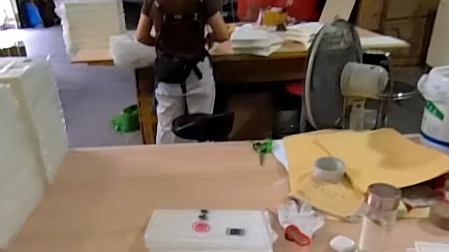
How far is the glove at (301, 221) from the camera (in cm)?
103.0
